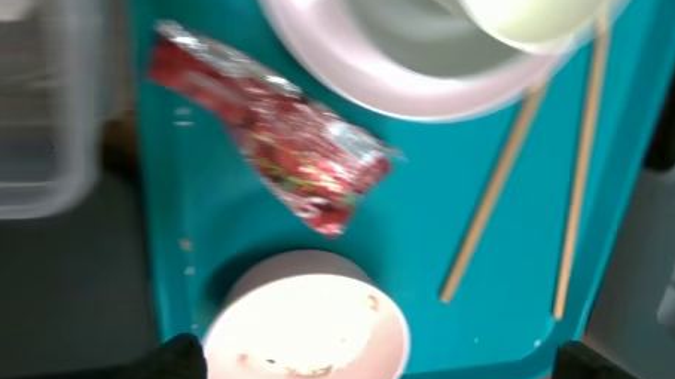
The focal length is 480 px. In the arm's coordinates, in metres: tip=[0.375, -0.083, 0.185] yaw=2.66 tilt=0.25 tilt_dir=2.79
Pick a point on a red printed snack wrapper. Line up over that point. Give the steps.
Red printed snack wrapper: pixel (317, 158)
Spot straight below the gripper: (296, 120)
Offset right in the image ≈ 0.010 m
Offset up in the image ≈ -0.022 m
Image right, in the arm's axes = (cos(yaw), sin(yaw)) = (cos(2.66), sin(2.66)) = (-0.886, 0.463)
Image up, in the arm's axes = (-sin(yaw), cos(yaw)) = (-0.463, -0.886)
Move = offset right · image right + offset up · image up = 0.010 · (-0.886, 0.463) + (-0.022) · (-0.463, -0.886) = (0.001, 0.024) m
Target = tip + move = (0.375, -0.083) + (0.001, 0.024) = (0.376, -0.059) m
Distance to move = √(0.001² + 0.024²) = 0.024 m
Lined up already (within 0.02 m)? 0.024 ≥ 0.02, so no
